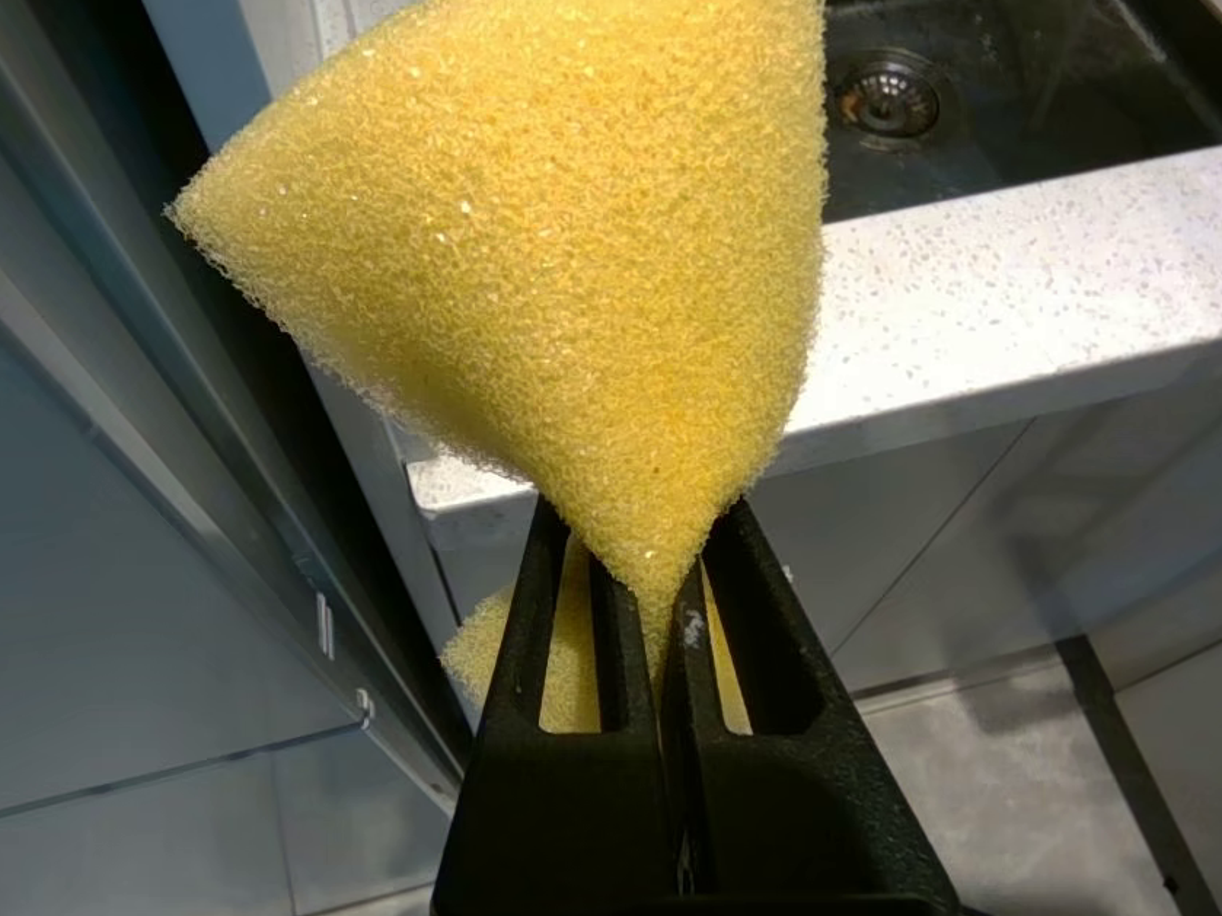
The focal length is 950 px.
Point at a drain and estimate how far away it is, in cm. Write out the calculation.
Location: (889, 92)
Edges: (847, 69), (936, 127)
Span in the image = sqrt((936 - 847)^2 + (127 - 69)^2) = 106 px
Actual span: about 9.0 cm
Distance from the camera = focal length * actual span / span in the image = 950 * 9.0 / 106 = 80.7 cm
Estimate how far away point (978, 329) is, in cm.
40.5
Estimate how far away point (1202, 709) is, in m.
0.824
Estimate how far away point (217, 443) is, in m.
0.257
